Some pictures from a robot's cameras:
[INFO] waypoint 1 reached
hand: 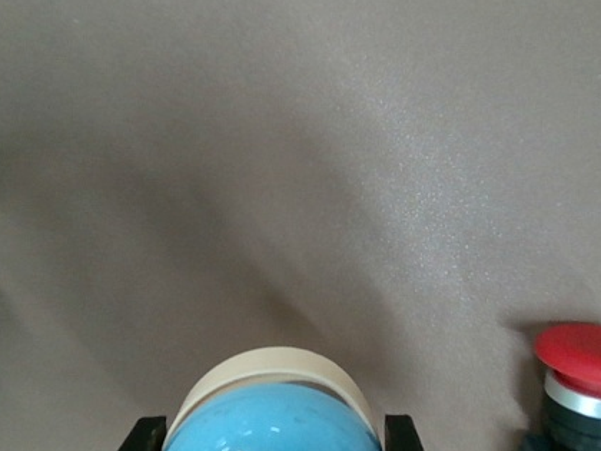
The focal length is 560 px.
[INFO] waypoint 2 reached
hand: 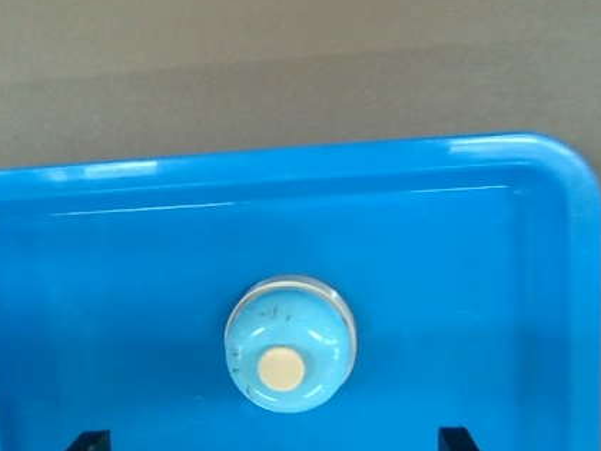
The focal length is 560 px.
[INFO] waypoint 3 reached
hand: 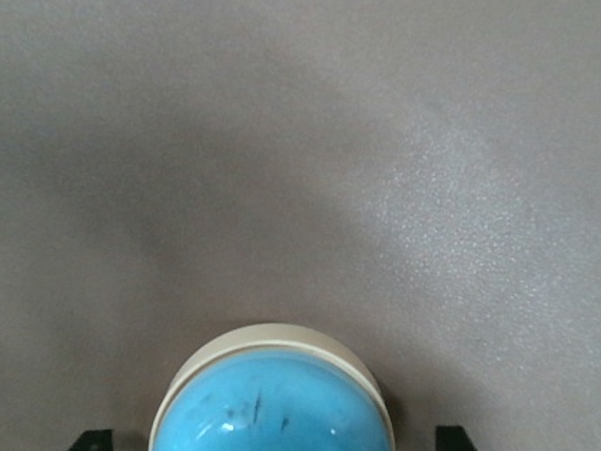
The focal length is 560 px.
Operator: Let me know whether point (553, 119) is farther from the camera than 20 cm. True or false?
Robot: false
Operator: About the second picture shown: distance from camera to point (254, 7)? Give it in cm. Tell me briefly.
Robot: Looking through the camera, point (254, 7) is about 26.2 cm away.
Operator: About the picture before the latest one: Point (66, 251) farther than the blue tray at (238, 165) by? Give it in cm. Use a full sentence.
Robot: Compared with the blue tray at (238, 165), point (66, 251) is farther from the lens by 4.7 cm.
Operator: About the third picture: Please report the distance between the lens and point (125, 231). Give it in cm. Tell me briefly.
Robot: Measured from the camera, point (125, 231) is 14.6 cm away.
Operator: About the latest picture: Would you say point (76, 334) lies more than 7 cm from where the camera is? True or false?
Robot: true
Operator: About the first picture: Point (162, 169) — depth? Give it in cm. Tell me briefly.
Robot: The camera sees point (162, 169) at a depth of 17.4 cm.
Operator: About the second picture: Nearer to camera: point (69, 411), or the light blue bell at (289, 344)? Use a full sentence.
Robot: Comparing point (69, 411) and the light blue bell at (289, 344), the smaller distance from the camera belongs to the light blue bell at (289, 344).
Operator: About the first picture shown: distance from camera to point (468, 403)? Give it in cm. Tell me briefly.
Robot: The picture puts point (468, 403) at a depth of 18.3 cm.
